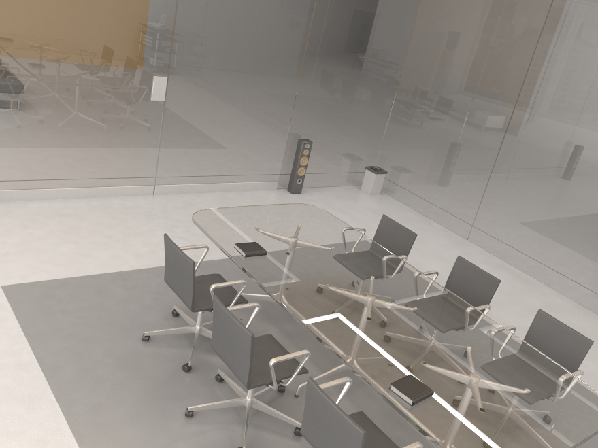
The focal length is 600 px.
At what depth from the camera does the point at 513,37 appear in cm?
694

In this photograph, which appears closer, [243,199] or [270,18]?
[270,18]

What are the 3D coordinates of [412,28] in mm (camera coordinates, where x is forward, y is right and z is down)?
(8053, 1506, -2595)

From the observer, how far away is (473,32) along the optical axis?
7351mm

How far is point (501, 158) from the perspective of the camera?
716cm

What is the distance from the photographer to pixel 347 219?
7401 millimetres

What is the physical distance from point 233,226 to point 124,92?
7.65ft

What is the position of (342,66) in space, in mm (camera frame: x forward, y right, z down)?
(7632, 548, -1975)

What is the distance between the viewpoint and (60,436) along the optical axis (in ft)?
10.9

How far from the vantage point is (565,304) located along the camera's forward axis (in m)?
6.44

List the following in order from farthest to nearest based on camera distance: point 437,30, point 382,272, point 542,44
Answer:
point 437,30 → point 542,44 → point 382,272

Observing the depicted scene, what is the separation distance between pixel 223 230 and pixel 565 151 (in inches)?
160

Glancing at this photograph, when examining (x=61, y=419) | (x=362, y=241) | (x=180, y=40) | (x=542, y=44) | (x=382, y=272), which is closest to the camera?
(x=61, y=419)

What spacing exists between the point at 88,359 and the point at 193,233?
229 centimetres

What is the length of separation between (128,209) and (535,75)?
4.68m

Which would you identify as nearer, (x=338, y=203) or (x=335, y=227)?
(x=335, y=227)

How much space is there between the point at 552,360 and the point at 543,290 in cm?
308

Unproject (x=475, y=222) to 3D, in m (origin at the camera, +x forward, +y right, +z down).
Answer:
(7.50, 2.20, -0.02)

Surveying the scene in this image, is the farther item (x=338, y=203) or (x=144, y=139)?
(x=338, y=203)

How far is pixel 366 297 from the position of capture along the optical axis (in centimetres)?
403

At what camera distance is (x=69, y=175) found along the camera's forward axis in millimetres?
6130

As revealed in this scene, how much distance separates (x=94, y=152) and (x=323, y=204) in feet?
9.47

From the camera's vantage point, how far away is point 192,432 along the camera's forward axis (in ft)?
11.7
